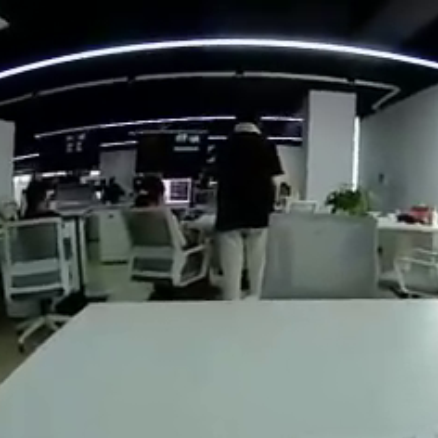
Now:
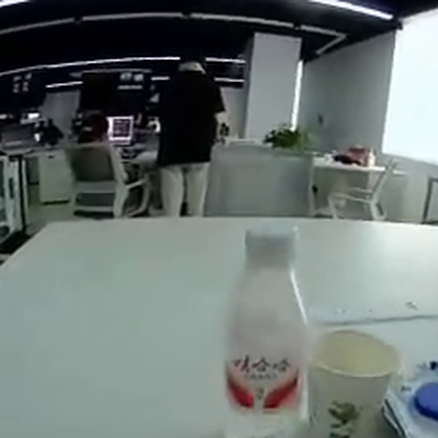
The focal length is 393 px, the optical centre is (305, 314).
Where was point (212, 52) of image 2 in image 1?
[268, 111]
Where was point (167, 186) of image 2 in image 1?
[226, 252]
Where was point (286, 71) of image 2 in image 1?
[344, 128]
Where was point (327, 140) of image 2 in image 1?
[389, 198]
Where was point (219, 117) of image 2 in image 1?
[277, 180]
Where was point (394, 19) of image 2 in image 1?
out of view
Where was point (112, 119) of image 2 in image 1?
[169, 182]
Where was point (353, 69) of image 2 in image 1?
[410, 123]
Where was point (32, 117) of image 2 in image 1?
[93, 175]
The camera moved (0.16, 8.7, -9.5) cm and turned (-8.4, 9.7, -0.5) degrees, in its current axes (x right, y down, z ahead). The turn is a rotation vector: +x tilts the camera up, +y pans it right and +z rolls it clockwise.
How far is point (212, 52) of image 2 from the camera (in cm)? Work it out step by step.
Same point in image 1: (268, 111)
Lens distortion: too large to triangulate
Depth by eye ≈ 506.7 cm
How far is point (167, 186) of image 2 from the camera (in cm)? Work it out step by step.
Same point in image 1: (226, 252)
Lens distortion: too large to triangulate
Depth by eye ≈ 248.6 cm
